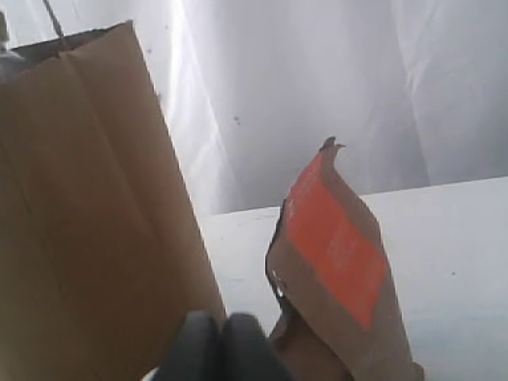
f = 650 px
Q1. Is the target, the bag at <3, 242>, left or right of where the fingers are? Reply in plain English.
A1. Going by the photo, left.

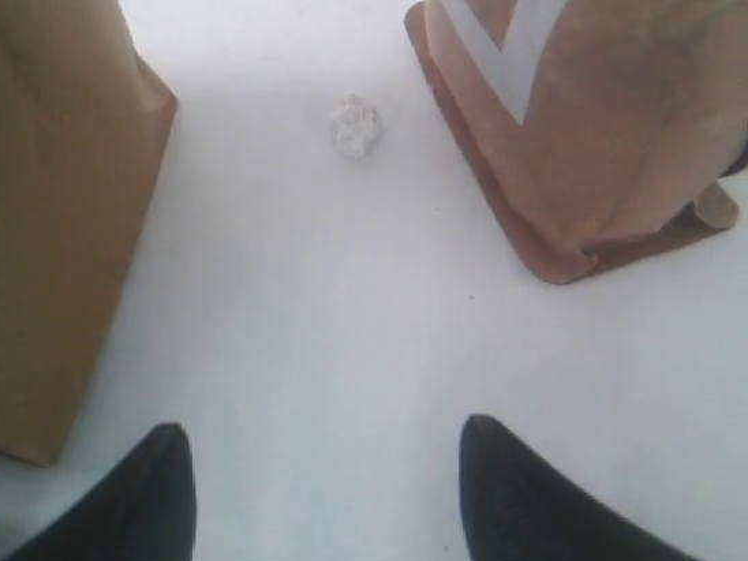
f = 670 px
Q2. Is the target, the brown pouch at <25, 116>, left or right of where the fingers are? Reply in plain English.
A2. Going by the photo, left.

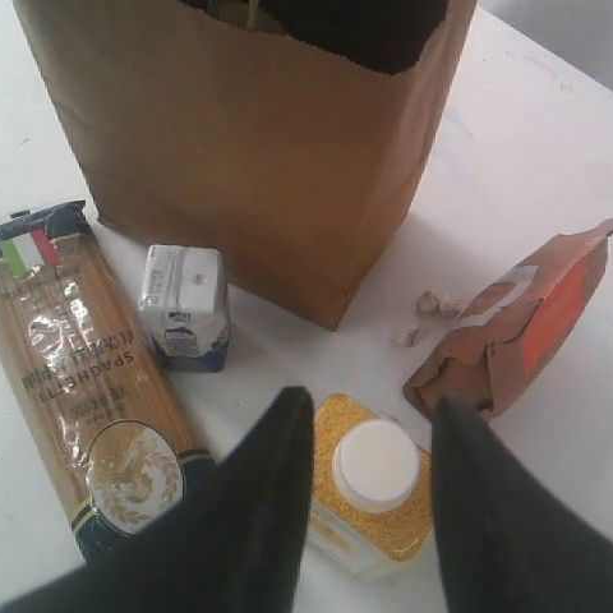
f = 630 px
Q3. Is the target, the brown pouch at <517, 322>, left or right of where the fingers are? Reply in plain English.
A3. Going by the photo, right.

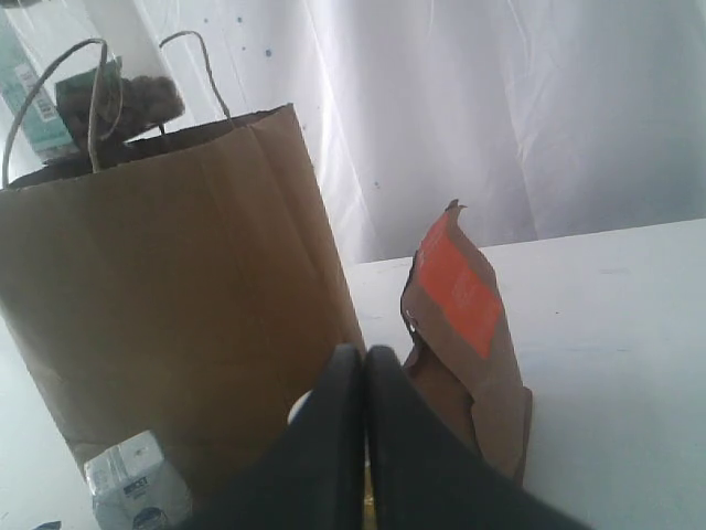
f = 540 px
Q4. Is the target, the bag at <174, 300>, left or right of where the fingers are? Reply in plain English.
A4. Going by the photo, left.

